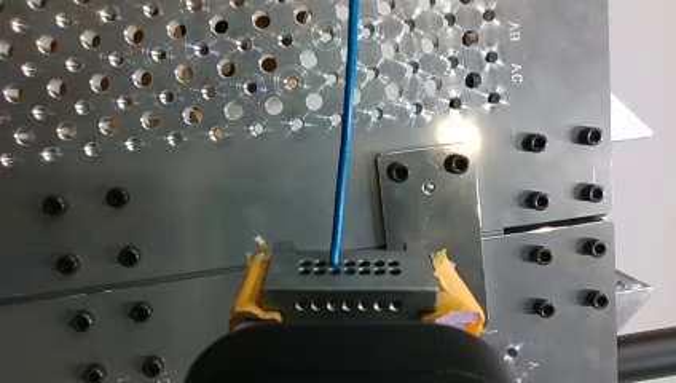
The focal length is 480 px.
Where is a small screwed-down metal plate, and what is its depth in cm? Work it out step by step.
Location: (560, 348)
Opposite edges: (488, 302), (614, 302)
Apparent span = 614 - 488 = 126 px
Real span ~ 7.1 cm
Depth = focal length * real span / apparent span = 480 * 7.1 / 126 = 27.0 cm
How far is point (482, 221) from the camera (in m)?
0.255
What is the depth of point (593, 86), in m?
0.246
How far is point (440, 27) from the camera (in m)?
0.236
